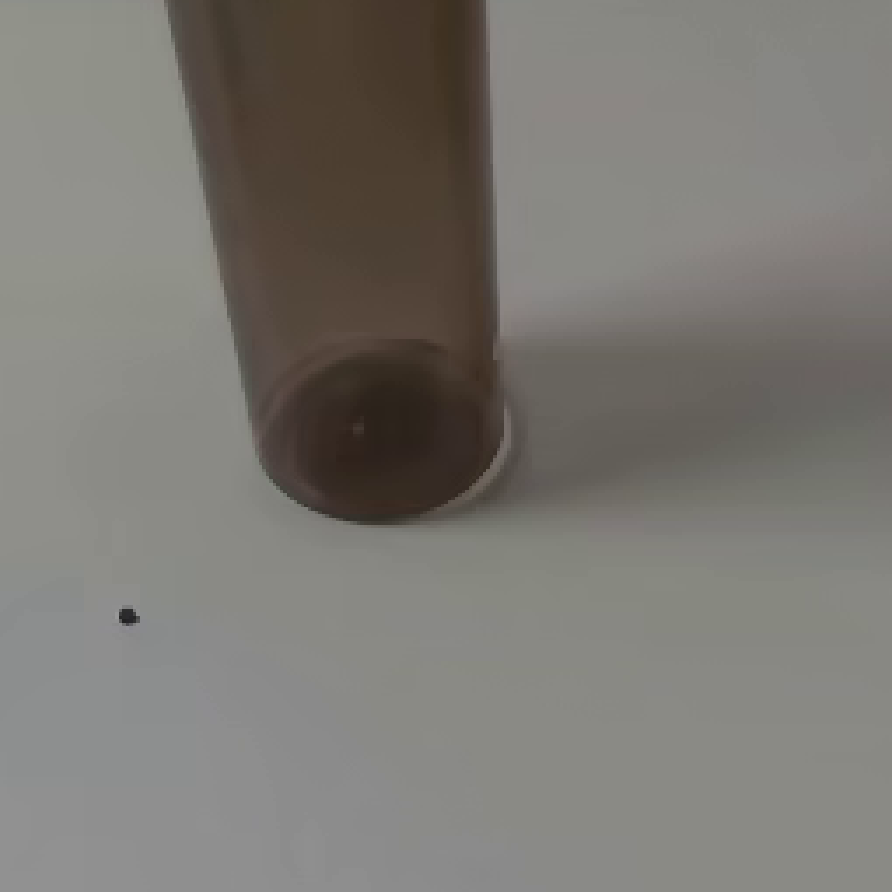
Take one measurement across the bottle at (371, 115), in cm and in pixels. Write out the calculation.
True size ≈ 6.0 cm
Edge pixels: (191, 125), (488, 110)
Apparent size = sqrt((488 - 191)^2 + (125 - 110)^2) = 297 px
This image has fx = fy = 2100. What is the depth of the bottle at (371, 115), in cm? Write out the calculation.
Distance = focal length * true size / apparent size = 2100 * 6.0 / 297 = 42.4 cm
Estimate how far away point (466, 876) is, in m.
0.43
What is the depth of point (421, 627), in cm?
47.2
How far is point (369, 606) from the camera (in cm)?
47.7
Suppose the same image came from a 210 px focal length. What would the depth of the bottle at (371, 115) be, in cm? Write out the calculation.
Distance = focal length * true size / apparent size = 210 * 6.0 / 297 = 4.2 cm
